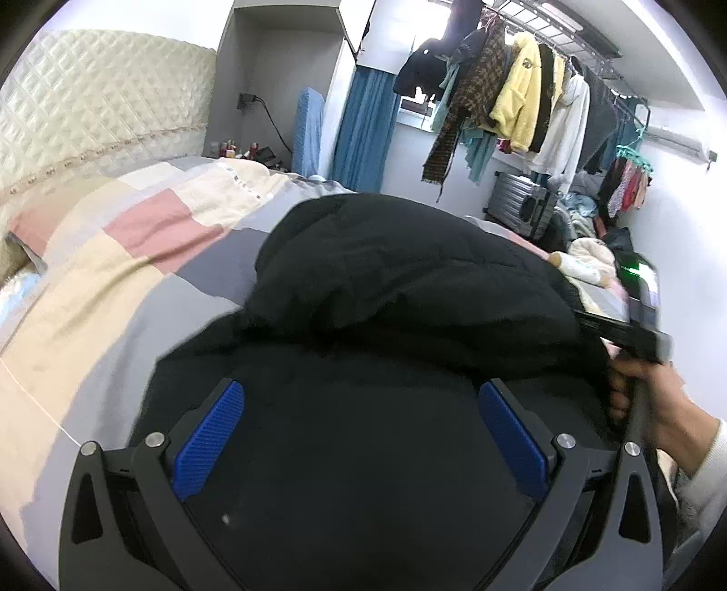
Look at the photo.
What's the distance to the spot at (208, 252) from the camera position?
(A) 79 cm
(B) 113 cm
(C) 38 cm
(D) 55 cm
(C)
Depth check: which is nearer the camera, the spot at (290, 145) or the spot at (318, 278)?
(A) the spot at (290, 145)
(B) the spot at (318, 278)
(B)
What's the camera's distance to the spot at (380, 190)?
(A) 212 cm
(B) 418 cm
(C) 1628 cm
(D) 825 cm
(A)
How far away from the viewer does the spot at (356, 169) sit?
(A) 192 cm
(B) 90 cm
(A)
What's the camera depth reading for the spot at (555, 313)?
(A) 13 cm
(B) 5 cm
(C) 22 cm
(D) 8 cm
(C)
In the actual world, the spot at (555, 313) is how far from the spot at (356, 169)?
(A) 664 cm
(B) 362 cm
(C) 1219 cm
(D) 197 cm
(D)
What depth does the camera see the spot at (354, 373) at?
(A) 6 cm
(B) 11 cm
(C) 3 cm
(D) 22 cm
(D)
